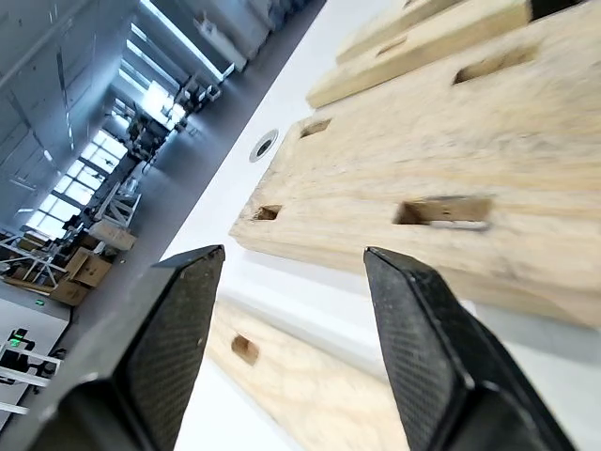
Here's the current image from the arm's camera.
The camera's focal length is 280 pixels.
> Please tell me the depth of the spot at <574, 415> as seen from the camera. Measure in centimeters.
8.2 cm
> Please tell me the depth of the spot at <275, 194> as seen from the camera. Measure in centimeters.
23.5 cm
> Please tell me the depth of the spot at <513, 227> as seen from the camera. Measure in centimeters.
9.4 cm
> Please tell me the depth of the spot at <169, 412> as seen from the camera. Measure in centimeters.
6.5 cm
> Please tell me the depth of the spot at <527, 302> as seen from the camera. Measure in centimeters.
8.8 cm
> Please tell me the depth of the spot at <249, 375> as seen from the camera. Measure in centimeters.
15.1 cm
